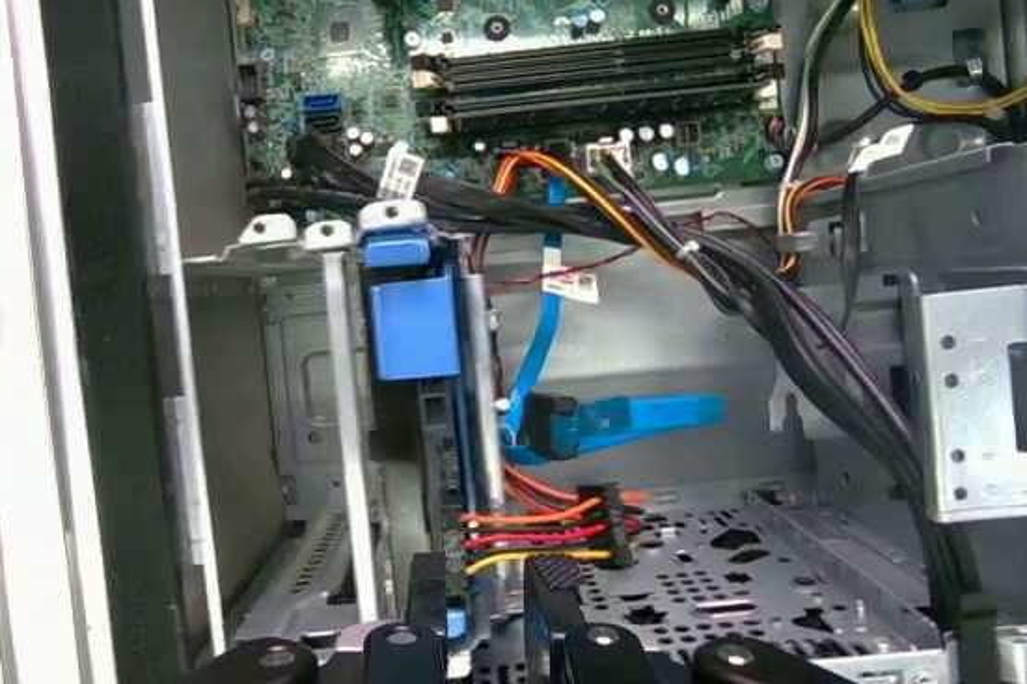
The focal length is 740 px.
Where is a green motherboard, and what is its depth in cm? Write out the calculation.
Position in the image: (509, 27)
Edge pixels: (233, 18), (774, 18)
Span in pixels = 774 - 233 = 541 px
Physical span ≈ 24.3 cm
Distance from the camera = focal length × physical span / span in pixels = 740 × 24.3 / 541 = 33.2 cm
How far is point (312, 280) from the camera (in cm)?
35.2
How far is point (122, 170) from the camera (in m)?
0.184
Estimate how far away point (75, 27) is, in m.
0.183
